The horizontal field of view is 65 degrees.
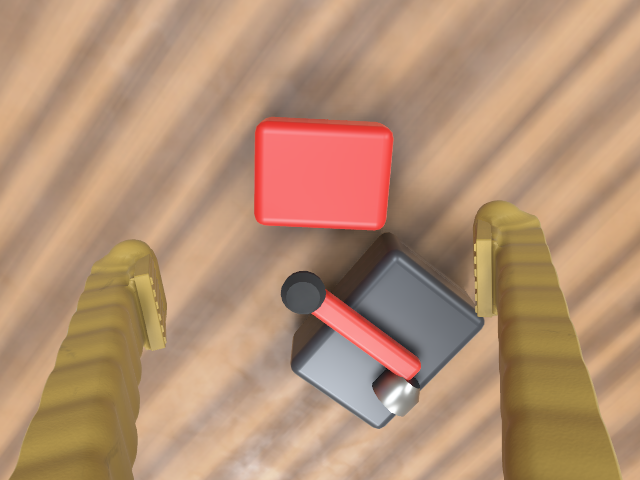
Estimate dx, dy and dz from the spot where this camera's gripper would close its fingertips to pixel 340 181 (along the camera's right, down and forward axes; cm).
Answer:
(1.5, -4.8, 9.3)

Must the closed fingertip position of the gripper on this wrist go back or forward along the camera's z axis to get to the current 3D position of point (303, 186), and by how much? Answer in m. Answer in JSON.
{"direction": "forward", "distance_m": 0.094}

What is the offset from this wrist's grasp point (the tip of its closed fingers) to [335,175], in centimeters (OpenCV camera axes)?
(1.2, -5.2, 9.2)

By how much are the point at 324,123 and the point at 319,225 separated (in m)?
0.07

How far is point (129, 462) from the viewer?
122 mm

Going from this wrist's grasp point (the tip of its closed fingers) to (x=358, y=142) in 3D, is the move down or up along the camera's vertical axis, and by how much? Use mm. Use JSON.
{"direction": "up", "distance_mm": 72}

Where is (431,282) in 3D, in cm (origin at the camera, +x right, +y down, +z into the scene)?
(7.6, 2.9, 34.2)

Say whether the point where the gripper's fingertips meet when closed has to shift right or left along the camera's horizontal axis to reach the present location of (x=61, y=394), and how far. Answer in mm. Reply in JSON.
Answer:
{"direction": "left", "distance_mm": 61}

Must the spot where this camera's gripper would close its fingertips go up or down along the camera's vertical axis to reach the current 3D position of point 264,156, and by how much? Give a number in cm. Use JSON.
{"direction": "up", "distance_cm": 6.3}

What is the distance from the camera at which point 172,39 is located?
1.139ft

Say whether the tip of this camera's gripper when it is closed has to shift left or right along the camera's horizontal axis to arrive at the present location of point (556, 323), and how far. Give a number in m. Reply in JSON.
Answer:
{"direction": "right", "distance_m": 0.061}

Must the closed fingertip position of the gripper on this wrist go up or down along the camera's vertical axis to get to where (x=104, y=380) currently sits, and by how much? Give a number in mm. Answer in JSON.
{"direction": "down", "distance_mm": 25}

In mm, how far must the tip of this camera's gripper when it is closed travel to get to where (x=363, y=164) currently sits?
111

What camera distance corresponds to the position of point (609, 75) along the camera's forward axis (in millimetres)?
355

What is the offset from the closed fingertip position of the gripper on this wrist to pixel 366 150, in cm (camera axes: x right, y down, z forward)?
(3.1, -6.7, 8.7)

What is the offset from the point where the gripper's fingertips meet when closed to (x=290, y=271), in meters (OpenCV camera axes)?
(-0.022, 0.015, 0.165)

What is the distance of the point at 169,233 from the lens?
1.276ft

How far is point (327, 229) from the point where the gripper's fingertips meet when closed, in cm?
15.6

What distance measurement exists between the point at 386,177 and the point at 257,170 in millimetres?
84
